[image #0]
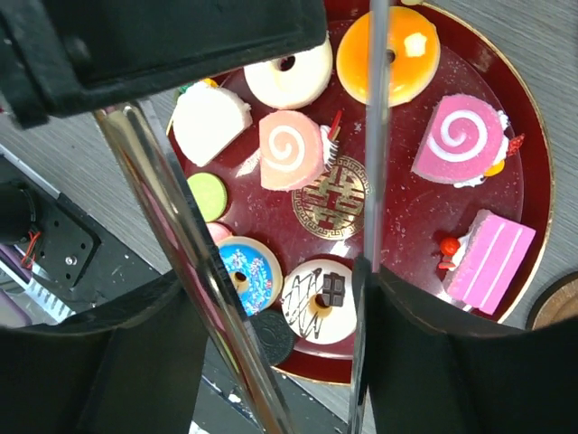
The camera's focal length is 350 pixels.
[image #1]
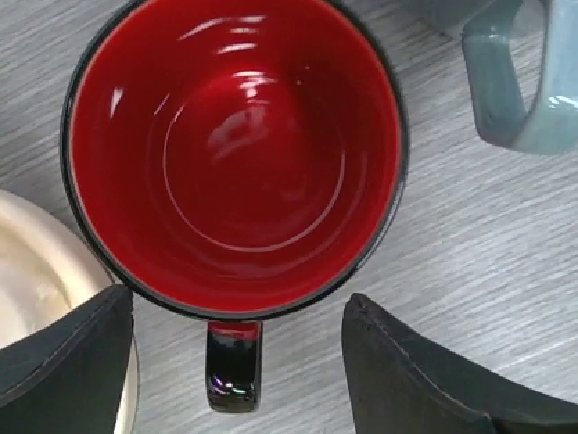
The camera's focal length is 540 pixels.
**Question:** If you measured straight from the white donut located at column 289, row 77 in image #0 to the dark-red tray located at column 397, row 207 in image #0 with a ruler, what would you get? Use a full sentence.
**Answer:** The distance separating the white donut located at column 289, row 77 in image #0 and the dark-red tray located at column 397, row 207 in image #0 is roughly 0.129 metres.

